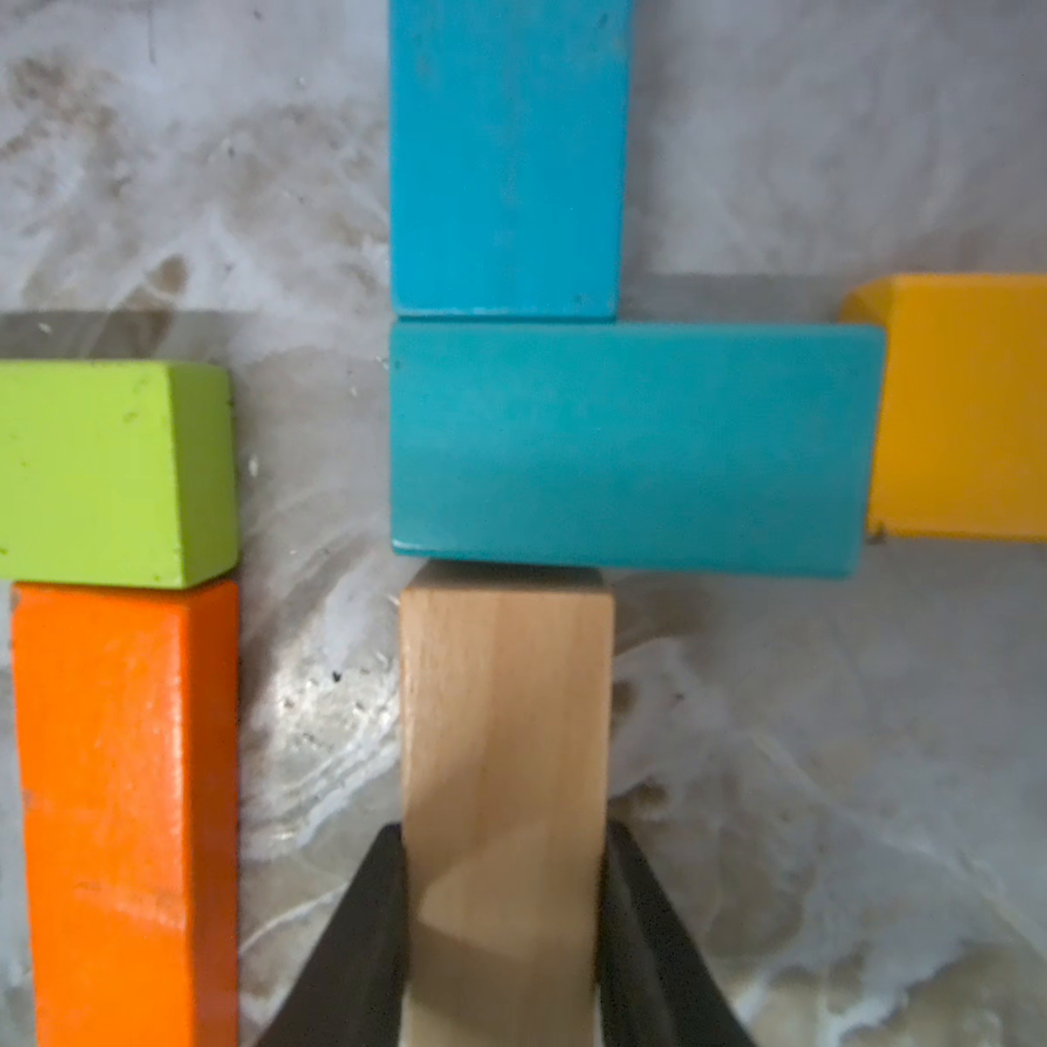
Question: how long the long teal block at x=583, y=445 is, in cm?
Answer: 6.0 cm

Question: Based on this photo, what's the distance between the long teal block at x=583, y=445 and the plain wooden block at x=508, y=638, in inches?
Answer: 1.0 in

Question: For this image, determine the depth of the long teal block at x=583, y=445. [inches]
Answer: 2.9 in

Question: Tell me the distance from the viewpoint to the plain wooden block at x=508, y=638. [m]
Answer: 0.079 m

